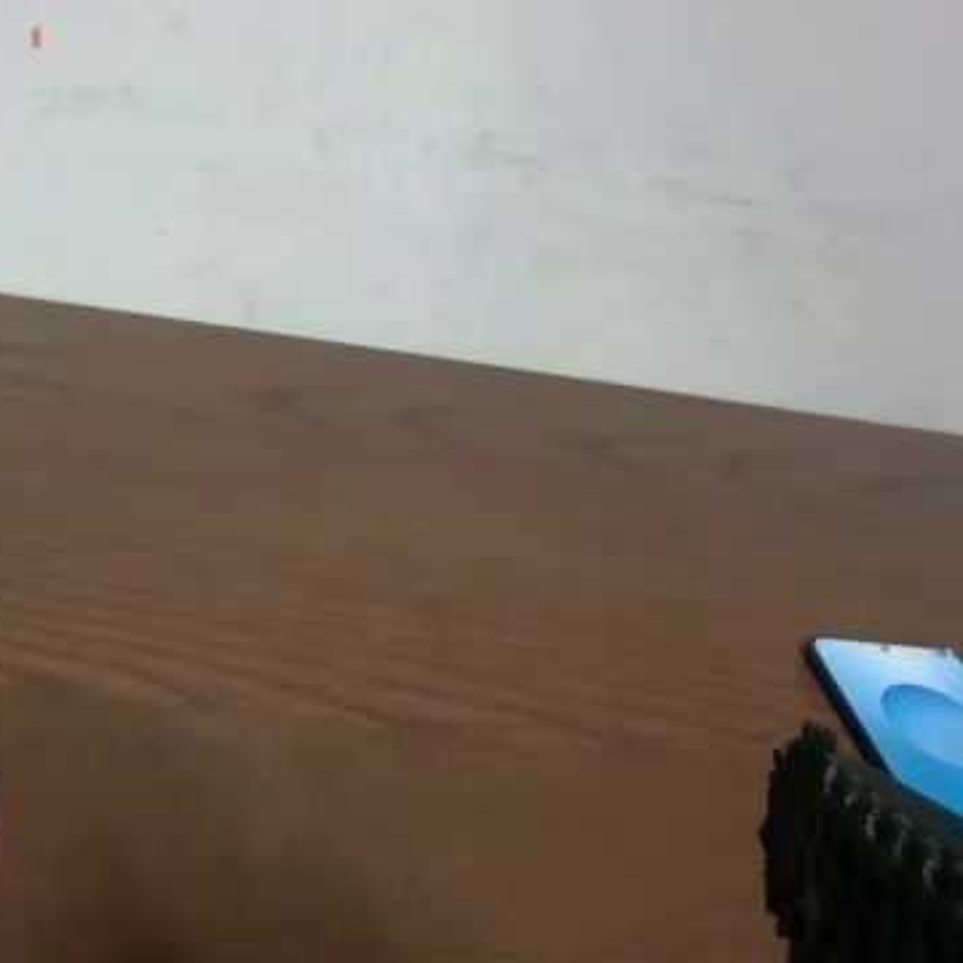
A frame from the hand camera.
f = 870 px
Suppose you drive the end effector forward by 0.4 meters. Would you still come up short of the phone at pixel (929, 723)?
no
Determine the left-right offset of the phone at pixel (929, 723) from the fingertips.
0.232 meters right
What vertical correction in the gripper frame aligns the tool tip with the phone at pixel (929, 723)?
0.177 meters down
